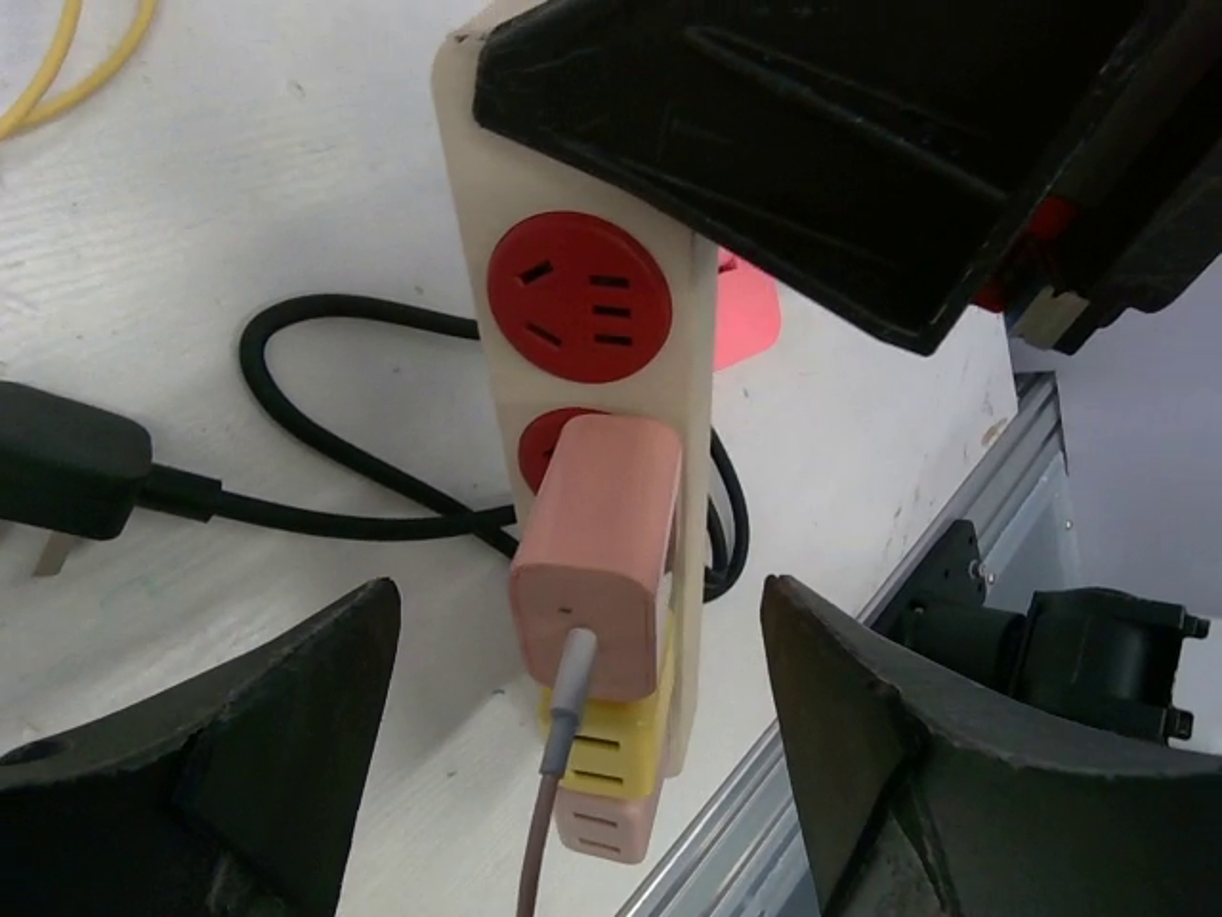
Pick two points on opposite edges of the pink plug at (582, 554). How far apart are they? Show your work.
Real size ~ 2.5 cm
Edges: (520, 549), (663, 562)
Size in the image = sqrt((663 - 520)**2 + (562 - 549)**2) = 144 px
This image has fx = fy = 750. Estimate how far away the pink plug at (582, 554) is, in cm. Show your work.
Distance = focal length * real size / size in the image = 750 * 2.5 / 144 = 13.0 cm
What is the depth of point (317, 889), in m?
0.10
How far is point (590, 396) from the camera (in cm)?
14.7
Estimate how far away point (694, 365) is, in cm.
14.0
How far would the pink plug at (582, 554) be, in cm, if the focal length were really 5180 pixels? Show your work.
Distance = focal length * real size / size in the image = 5180 * 2.5 / 144 = 89.9 cm
